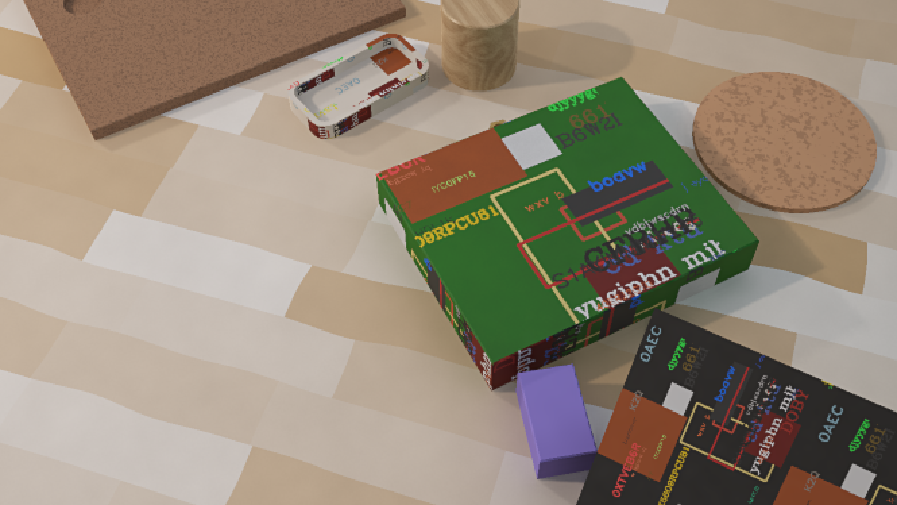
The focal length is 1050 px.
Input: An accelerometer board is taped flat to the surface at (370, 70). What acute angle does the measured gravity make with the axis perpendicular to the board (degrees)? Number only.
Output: 0
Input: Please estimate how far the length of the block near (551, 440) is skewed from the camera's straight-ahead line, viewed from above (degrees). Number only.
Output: 9
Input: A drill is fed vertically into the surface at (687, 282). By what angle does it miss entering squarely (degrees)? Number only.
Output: 89
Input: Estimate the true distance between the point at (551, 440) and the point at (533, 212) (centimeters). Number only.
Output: 12.1
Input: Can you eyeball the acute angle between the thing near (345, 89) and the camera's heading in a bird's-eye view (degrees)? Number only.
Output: 53
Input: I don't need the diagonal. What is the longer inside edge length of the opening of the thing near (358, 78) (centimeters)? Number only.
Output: 7.2
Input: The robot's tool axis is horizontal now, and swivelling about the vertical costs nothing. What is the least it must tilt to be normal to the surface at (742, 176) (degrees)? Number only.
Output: 90
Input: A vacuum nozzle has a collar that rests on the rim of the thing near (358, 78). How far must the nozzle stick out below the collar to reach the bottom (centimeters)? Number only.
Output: 0.8
